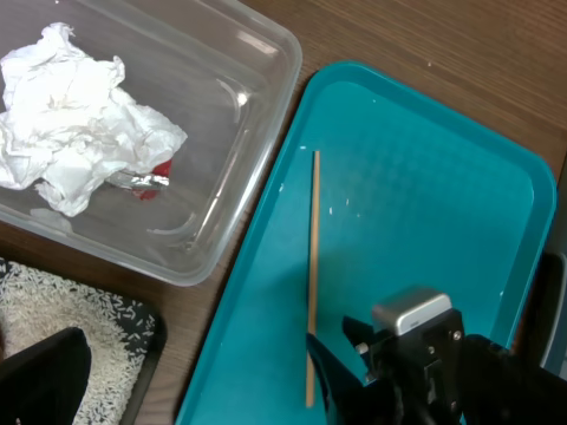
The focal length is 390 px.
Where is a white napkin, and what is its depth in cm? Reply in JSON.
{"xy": [75, 133], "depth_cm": 27.2}
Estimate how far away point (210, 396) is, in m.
0.345
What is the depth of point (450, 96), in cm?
40.4
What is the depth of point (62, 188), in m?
0.269
